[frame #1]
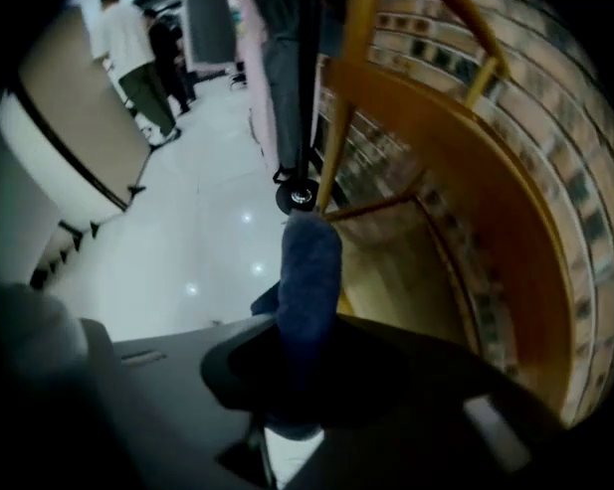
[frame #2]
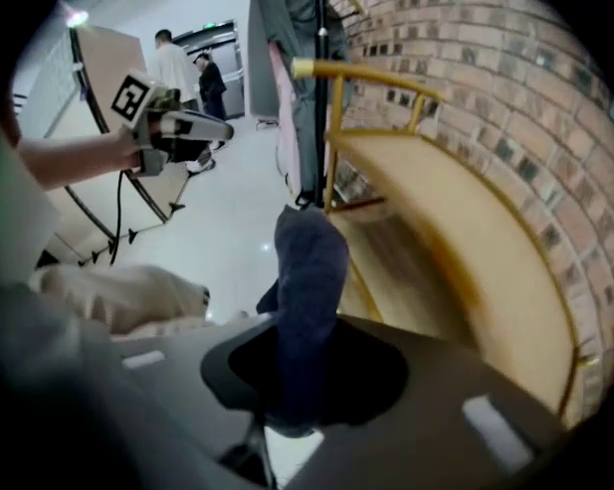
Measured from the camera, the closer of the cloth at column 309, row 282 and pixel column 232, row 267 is the cloth at column 309, row 282.
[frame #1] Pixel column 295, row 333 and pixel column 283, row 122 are 570 millimetres apart.
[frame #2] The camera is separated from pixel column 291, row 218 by 115 millimetres.
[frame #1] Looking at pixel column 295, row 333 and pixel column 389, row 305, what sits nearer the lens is pixel column 295, row 333.
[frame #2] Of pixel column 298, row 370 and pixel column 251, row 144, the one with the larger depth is pixel column 251, row 144.
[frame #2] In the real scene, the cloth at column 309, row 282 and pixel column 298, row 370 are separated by 54 millimetres, point to point.
